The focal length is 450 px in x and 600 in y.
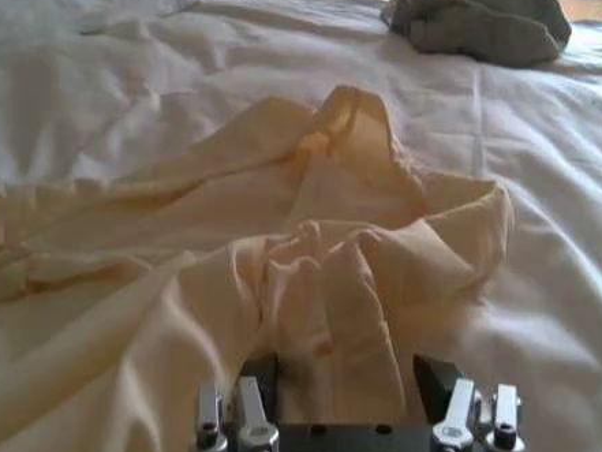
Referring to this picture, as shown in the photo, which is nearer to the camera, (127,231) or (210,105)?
(127,231)

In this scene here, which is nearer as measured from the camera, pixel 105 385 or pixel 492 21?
pixel 105 385

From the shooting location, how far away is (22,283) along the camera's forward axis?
0.840ft

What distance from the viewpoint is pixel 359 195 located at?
32.8cm

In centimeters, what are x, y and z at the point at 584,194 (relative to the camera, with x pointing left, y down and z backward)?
(-23.7, -2.0, -35.9)

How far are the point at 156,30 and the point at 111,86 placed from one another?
225 mm

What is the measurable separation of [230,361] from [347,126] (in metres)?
0.211

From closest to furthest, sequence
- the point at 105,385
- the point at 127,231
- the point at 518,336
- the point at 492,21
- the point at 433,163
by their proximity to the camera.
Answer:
1. the point at 105,385
2. the point at 518,336
3. the point at 127,231
4. the point at 433,163
5. the point at 492,21

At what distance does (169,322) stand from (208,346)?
19mm

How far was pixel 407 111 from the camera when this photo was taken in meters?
0.513

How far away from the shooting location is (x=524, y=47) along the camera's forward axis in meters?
0.747

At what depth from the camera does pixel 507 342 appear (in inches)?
8.83

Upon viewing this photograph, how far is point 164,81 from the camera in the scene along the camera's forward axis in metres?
0.557

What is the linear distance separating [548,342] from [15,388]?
0.252 metres

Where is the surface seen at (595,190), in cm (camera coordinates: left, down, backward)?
(-25.2, -2.3, -36.8)

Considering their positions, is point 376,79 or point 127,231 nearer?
point 127,231

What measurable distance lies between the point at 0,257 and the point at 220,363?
0.156 meters

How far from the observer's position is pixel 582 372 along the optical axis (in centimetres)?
21.7

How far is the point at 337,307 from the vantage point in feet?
0.679

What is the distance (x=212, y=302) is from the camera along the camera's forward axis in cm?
22.5

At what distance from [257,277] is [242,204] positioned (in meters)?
0.089

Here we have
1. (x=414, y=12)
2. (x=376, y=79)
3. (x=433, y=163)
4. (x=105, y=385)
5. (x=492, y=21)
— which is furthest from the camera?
(x=414, y=12)

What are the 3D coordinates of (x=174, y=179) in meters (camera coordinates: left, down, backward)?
(0.099, -0.027, -0.350)
